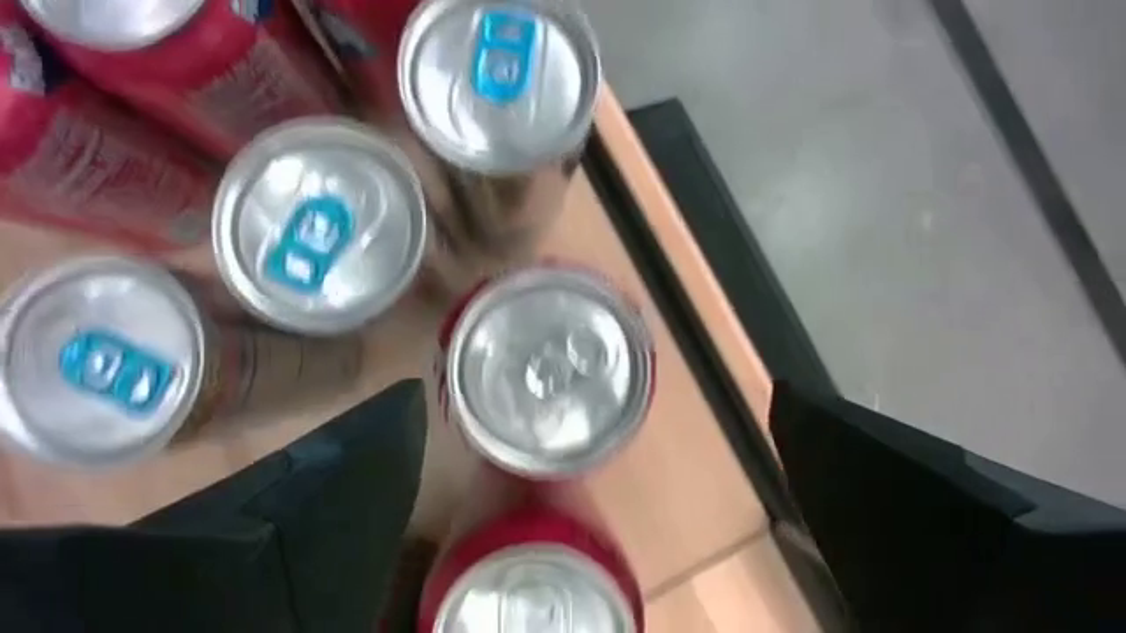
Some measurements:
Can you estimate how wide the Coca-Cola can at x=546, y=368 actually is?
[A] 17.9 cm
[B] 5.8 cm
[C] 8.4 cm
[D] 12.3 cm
[B]
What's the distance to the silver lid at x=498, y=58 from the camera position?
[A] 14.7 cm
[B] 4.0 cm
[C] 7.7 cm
[A]
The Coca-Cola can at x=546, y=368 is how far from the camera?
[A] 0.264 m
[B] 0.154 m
[B]
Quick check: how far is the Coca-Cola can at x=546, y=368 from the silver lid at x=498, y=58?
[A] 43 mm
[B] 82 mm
[B]
